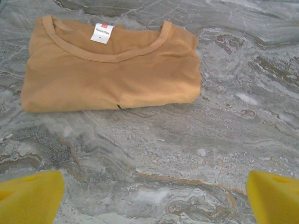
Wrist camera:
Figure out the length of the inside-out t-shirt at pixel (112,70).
Around 239 millimeters, longest side.
